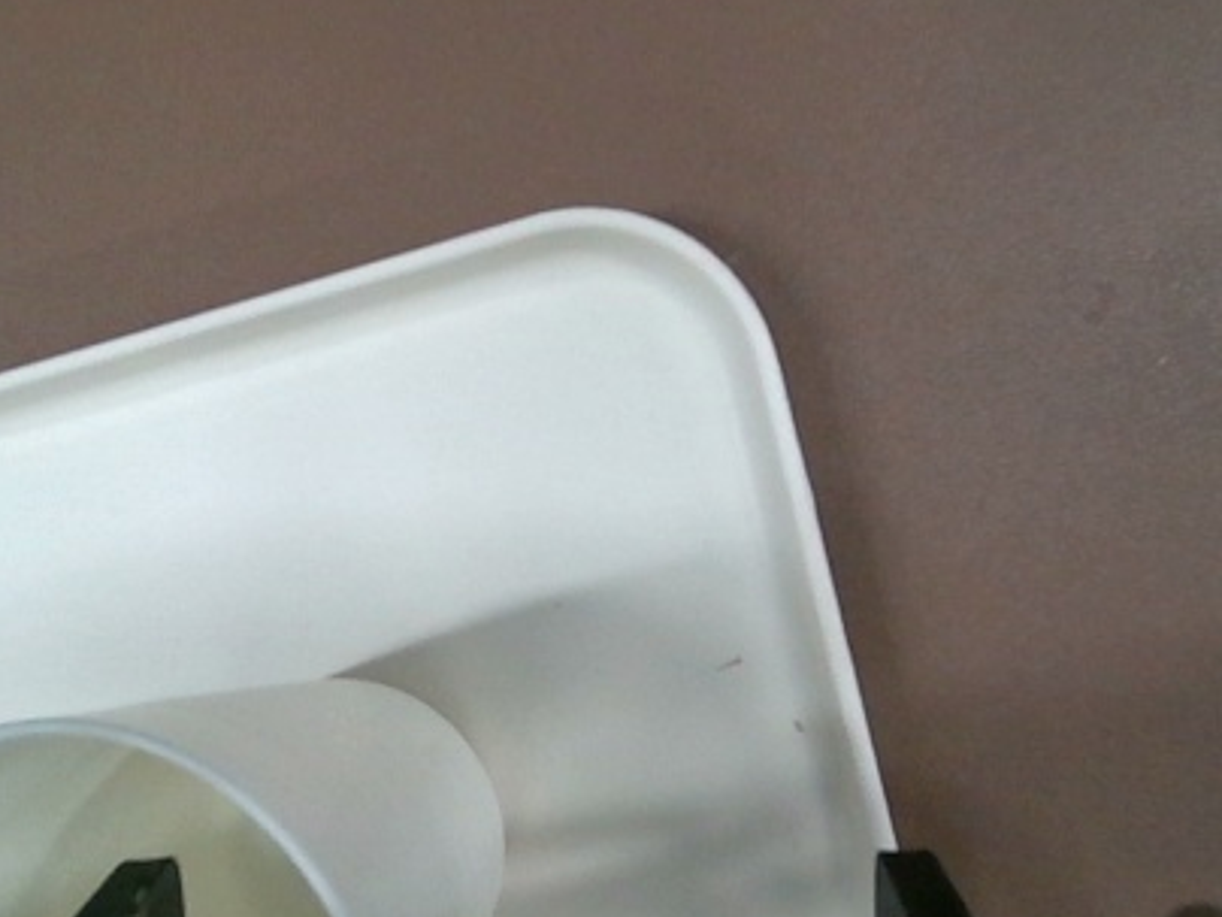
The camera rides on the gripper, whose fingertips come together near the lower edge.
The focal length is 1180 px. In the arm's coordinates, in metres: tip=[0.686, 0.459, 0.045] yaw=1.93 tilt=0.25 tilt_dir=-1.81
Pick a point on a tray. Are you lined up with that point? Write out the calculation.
Tray: at (488, 473)
Spot straight below the gripper: (593, 793)
Gap right in the image: about -0.018 m
Gap up in the image: about 0.056 m
Image right, in the arm's axes = (cos(yaw), sin(yaw)) = (cos(1.93), sin(1.93)) = (-0.352, 0.936)
Image up, in the arm's axes = (-sin(yaw), cos(yaw)) = (-0.936, -0.352)
Move = gap right * image right + gap up * image up = -0.018 * (-0.352, 0.936) + 0.056 * (-0.936, -0.352) = (-0.046, -0.037) m
Target = tip + move = (0.686, 0.459) + (-0.046, -0.037) = (0.640, 0.422) m
Length of the move = sqrt((-0.046)^2 + (-0.037)^2) = 0.059 m
Lined up (within 0.02 m)? 0.059 >= 0.02, so no
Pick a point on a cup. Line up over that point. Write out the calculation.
Cup: at (328, 818)
Spot straight below the gripper: (593, 793)
Gap right in the image: about -0.017 m
Gap up in the image: about 0.014 m, after correcting for the viewing angle (in raw pixels, the point is below the landing spot)
Image right, in the arm's axes = (cos(yaw), sin(yaw)) = (cos(1.93), sin(1.93)) = (-0.352, 0.936)
Image up, in the arm's axes = (-sin(yaw), cos(yaw)) = (-0.936, -0.352)
Move = gap right * image right + gap up * image up = -0.017 * (-0.352, 0.936) + 0.014 * (-0.936, -0.352) = (-0.007, -0.021) m
Target = tip + move = (0.686, 0.459) + (-0.007, -0.021) = (0.679, 0.438) m
Length of the move = sqrt((-0.007)^2 + (-0.021)^2) = 0.022 m
Already lined up (within 0.02 m)? 0.022 >= 0.02, so no
